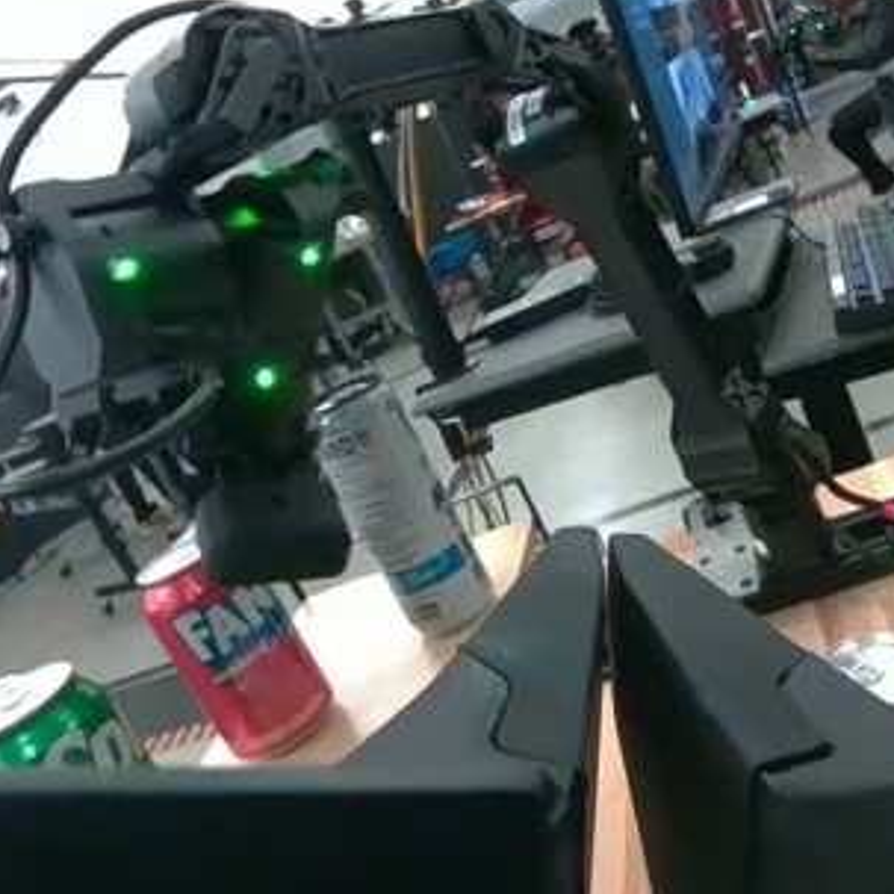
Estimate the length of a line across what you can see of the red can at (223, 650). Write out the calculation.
Real span ≈ 6.3 cm
Edge pixels: (184, 675), (288, 612)
Span in pixels = sqrt((288 - 184)^2 + (675 - 612)^2) = 122 px
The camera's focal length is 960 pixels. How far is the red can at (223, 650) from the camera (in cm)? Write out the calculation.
Distance = focal length * real span / span in pixels = 960 * 6.3 / 122 = 49.6 cm
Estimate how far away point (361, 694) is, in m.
0.556
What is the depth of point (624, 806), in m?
0.591
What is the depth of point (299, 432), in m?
0.436
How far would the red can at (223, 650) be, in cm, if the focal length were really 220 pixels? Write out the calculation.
Distance = focal length * real span / span in pixels = 220 * 6.3 / 122 = 11.4 cm
